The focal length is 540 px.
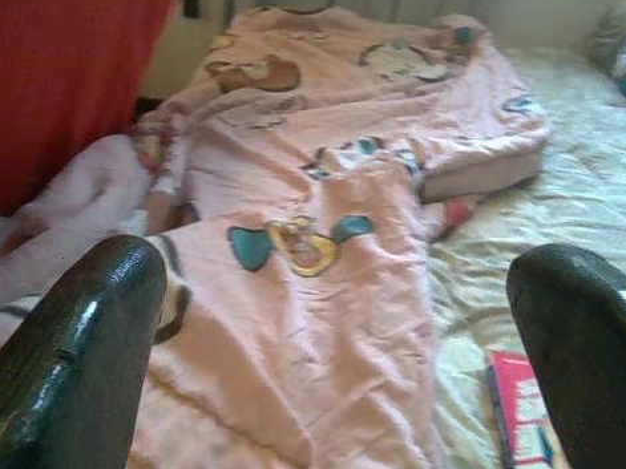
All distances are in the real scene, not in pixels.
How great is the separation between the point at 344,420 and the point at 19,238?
1.013 feet

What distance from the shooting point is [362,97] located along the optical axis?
2.919ft

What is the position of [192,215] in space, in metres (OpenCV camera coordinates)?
(-0.123, -0.018, 0.535)

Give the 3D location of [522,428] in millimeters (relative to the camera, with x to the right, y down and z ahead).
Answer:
(159, 148, 403)

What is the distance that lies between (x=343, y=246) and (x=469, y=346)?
0.478ft

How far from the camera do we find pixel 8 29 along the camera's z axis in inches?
15.14

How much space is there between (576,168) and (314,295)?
59.4 cm

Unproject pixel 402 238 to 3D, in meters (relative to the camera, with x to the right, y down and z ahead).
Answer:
(0.079, 0.004, 0.480)

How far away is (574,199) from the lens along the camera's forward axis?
0.753 m

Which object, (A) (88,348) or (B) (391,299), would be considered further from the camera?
(B) (391,299)

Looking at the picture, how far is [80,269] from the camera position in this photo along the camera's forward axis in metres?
0.083

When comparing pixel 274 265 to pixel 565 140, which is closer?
pixel 274 265

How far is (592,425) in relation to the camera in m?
0.078

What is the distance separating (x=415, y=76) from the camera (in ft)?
3.310

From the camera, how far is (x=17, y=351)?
6.3 cm

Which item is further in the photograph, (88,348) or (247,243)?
(247,243)

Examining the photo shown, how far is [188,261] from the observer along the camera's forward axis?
1.375 feet

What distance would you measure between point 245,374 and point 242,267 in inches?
4.51

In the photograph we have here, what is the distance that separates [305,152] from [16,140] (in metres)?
0.351

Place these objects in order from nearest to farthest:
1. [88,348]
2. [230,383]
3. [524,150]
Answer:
[88,348] → [230,383] → [524,150]

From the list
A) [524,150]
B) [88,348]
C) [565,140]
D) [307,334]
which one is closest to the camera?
[88,348]

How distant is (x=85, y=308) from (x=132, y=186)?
18.34 inches

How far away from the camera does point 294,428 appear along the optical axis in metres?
0.346
